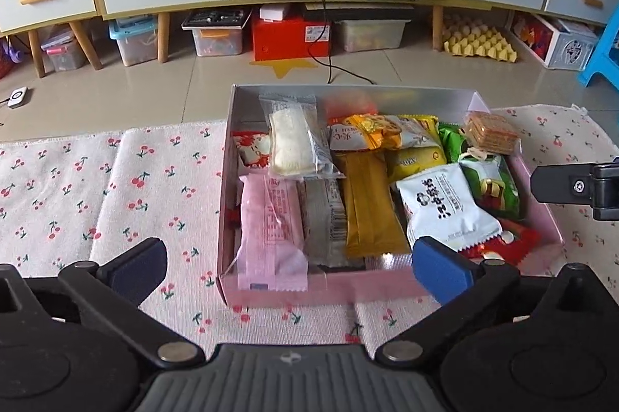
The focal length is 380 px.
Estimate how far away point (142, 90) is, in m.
1.001
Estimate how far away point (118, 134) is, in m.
0.364
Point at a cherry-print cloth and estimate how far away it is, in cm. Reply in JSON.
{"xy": [87, 192], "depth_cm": 30.9}
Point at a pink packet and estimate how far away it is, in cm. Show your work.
Location: (270, 228)
Edges: (242, 231), (302, 234)
Size in pixels = sqrt((302 - 242)^2 + (234 - 231)^2) = 60 px
Physical size ≈ 3.6 cm
Distance = focal length * physical size / size in pixels = 380 * 3.6 / 60 = 22.8 cm
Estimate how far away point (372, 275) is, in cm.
21.3
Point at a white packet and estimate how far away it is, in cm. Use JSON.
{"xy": [443, 207], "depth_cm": 24.2}
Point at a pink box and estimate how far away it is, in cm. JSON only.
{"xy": [334, 288], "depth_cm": 22.1}
